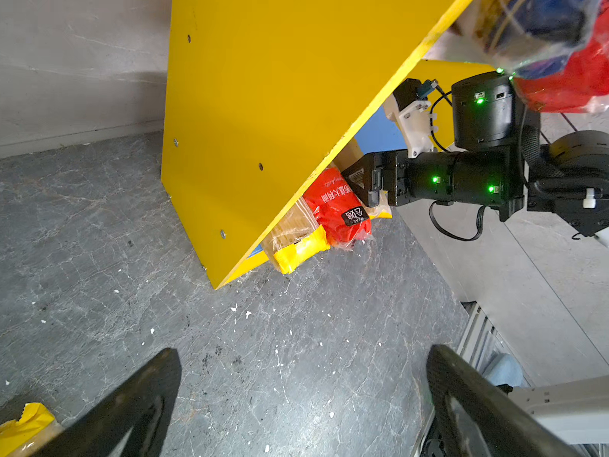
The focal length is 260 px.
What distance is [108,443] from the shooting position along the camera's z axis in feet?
0.212

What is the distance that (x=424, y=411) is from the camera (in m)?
0.513

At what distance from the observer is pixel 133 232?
1.262 ft

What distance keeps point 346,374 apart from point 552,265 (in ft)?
1.721

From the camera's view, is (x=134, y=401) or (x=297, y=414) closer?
(x=134, y=401)

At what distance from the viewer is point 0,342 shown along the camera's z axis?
28.5 cm

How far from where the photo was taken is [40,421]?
26.2 centimetres

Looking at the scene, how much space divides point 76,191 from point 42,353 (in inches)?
7.86

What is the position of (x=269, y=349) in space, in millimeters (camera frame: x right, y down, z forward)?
(-56, 178, 416)

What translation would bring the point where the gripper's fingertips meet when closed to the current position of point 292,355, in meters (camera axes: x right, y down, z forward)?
(-0.019, 0.147, 0.334)

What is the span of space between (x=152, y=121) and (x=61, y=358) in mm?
365

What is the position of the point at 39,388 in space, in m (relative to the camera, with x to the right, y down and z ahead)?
(-0.287, 0.162, 0.287)

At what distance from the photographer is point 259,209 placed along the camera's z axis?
223 mm

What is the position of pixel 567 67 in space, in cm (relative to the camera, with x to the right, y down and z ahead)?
(12.9, -7.3, 12.1)

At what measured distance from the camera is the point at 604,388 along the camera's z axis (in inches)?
13.10

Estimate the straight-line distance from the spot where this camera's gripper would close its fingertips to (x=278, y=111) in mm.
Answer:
136

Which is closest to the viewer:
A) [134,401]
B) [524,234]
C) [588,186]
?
[134,401]

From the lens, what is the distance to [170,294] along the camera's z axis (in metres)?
0.378

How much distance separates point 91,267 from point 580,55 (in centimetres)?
49.0

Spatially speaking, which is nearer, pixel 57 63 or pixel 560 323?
pixel 57 63

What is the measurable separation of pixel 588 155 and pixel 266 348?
0.432m

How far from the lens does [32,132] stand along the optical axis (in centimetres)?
37.3

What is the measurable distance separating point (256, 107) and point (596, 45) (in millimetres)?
178

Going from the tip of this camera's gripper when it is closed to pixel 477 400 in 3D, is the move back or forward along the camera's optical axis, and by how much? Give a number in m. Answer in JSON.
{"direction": "back", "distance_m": 0.025}

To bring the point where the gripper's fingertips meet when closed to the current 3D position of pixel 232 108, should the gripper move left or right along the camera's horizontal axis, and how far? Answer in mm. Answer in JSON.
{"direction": "left", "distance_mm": 58}

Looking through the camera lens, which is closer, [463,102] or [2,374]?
[463,102]

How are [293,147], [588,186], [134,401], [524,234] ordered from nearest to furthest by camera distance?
[134,401] → [293,147] → [588,186] → [524,234]
